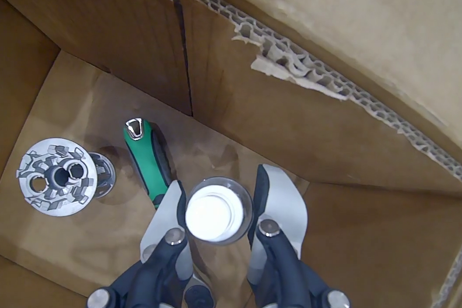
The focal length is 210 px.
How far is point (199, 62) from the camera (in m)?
0.103
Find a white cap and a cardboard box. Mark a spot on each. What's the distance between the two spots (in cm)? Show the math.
White cap: at (214, 211), depth ≈ 9.4 cm
Cardboard box: at (408, 172), depth ≈ 9.7 cm
Offset in the image plane ≈ 9.5 cm
Depth offset = 9.7 - 9.4 = 0.3 cm
Total distance = √(offset in the image plane² + depth offset²) = √(9.5² + 0.3²) = 9.5 cm
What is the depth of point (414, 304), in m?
0.090
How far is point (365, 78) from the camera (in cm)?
6.8
